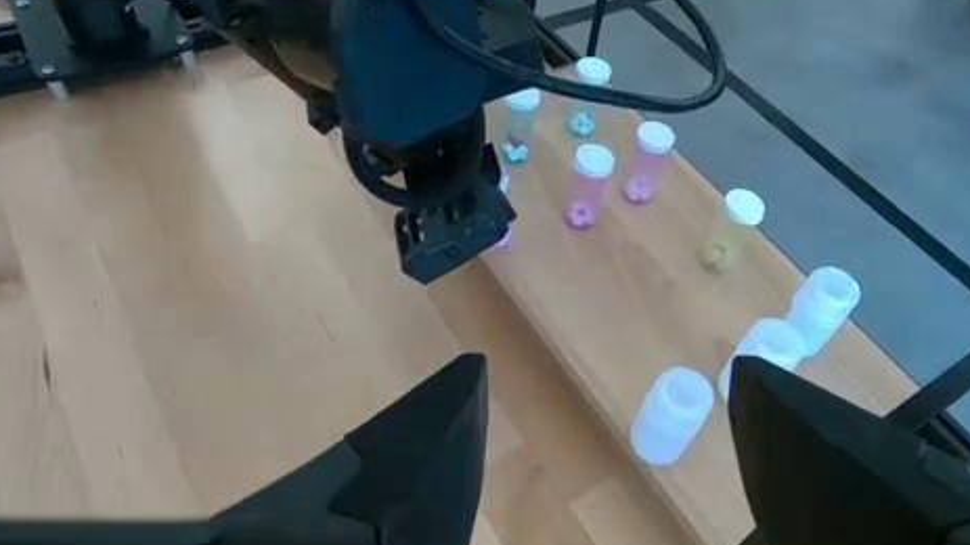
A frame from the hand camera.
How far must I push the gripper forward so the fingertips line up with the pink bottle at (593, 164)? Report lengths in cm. Around 35.6 cm forward.
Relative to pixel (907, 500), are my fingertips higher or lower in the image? The fingertips are higher in the image.
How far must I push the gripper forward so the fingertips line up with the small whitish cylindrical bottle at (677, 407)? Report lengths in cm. Around 20.8 cm forward.
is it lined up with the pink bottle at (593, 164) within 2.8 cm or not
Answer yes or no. no
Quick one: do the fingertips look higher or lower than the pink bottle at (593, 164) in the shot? In the shot, the fingertips appear lower than the pink bottle at (593, 164).
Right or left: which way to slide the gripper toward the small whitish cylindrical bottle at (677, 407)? Right.
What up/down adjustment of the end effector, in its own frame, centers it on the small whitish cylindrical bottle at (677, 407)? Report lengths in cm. That's 13.3 cm down, gripper frame.
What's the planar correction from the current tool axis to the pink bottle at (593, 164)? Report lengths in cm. You'd move 2.3 cm right and 3.7 cm down.
